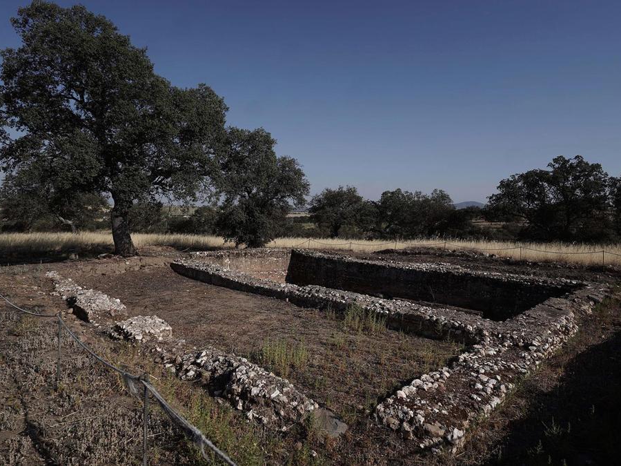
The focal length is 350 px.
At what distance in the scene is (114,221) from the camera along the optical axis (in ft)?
50.4

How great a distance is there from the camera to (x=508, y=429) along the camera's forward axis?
4.57 meters

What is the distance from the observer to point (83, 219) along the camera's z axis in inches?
1448

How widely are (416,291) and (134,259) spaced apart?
11.7 meters

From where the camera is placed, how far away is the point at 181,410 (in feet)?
14.4

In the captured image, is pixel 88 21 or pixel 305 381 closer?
pixel 305 381

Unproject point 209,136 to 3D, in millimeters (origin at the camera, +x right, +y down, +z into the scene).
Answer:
(-4449, -4241, 15546)

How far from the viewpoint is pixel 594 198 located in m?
24.7

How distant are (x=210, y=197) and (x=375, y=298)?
9.50 metres

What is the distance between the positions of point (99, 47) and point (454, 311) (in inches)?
586

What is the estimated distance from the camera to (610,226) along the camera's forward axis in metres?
24.6

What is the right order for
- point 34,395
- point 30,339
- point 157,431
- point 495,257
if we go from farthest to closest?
point 495,257 → point 30,339 → point 34,395 → point 157,431

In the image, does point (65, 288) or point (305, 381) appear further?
point (65, 288)

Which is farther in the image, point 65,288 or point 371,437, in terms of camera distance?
point 65,288

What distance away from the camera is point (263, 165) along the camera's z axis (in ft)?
64.0

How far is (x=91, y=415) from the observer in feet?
14.2

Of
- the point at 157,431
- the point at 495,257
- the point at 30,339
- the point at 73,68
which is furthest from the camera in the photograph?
the point at 495,257

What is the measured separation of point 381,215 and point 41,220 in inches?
1419

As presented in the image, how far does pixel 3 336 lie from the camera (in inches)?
268

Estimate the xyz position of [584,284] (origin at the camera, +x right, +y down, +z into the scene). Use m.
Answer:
(8.54, 1.62, 11.07)

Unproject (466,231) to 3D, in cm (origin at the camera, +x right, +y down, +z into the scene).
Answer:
(1517, -12, 3457)

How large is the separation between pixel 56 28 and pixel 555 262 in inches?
873

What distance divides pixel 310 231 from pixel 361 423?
1411 inches
